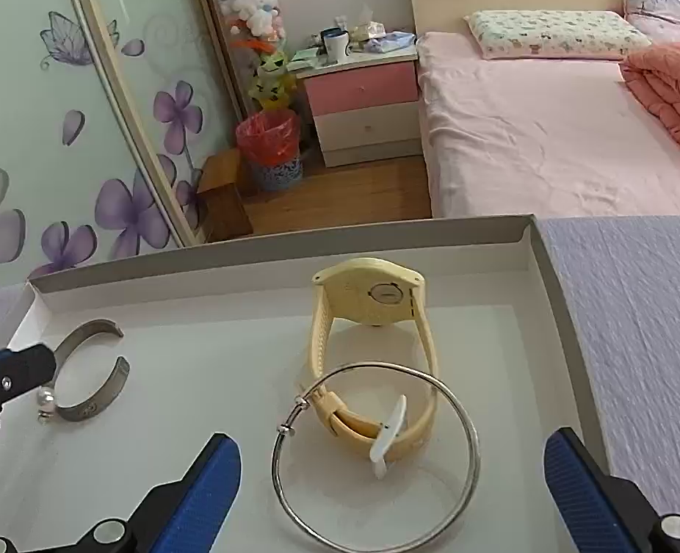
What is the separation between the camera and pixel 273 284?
0.240 m

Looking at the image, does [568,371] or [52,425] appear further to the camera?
[52,425]

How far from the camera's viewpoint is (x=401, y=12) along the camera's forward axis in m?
1.751

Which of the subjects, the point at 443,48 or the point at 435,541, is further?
the point at 443,48

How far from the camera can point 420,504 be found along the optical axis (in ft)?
0.468

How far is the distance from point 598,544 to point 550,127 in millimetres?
1089

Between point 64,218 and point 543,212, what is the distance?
1.130 m

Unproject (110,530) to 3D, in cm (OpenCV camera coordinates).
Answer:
(-4.6, 4.7, 6.8)

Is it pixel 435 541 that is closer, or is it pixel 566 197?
pixel 435 541

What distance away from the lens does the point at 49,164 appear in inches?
38.64

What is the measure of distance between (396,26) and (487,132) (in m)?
1.123

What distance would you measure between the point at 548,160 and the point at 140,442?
0.911 m

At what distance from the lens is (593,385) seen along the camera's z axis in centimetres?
12.6

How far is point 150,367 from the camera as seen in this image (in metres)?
0.225

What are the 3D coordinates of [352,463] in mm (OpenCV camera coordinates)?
(4, 70, 161)

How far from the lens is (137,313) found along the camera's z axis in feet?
0.852

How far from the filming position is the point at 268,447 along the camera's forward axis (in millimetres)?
175

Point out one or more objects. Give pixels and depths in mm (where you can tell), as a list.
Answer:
- yellow watch (373, 310): 192 mm
- pearl (45, 397): 217 mm
- white tray (565, 341): 151 mm
- thin silver bangle (377, 460)
